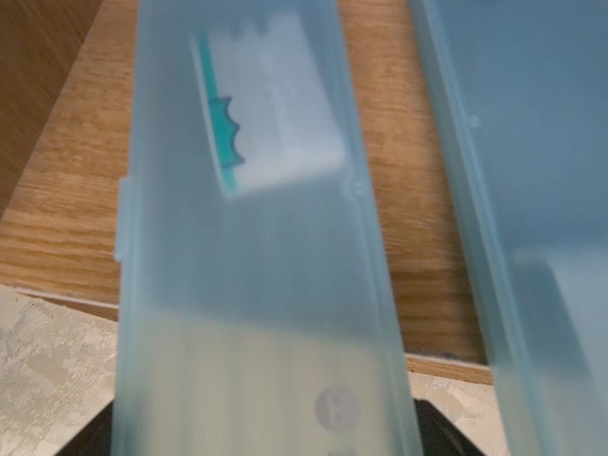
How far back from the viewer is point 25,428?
0.229 m

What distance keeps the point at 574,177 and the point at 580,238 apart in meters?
0.019

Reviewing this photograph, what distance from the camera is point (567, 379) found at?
86 mm

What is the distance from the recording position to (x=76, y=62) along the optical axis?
0.136 m

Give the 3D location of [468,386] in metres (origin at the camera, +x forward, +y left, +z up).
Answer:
(0.265, -0.127, -0.116)

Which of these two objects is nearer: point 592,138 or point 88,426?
point 88,426

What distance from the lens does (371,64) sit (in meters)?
0.144

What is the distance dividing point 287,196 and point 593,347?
8.6cm

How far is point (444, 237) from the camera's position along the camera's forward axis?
0.386ft

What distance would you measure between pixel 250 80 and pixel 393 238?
71 millimetres

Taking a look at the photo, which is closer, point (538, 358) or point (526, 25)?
point (538, 358)

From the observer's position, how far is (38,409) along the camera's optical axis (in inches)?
9.24

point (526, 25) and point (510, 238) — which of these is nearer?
point (510, 238)

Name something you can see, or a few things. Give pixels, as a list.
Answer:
- light blue pencil case [239, 251]

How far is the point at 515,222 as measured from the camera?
0.332 ft

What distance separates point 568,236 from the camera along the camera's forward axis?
9.9 centimetres

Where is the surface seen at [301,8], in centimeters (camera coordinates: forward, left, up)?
(12.6, 0.2, 7.8)

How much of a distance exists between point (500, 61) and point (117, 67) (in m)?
0.151
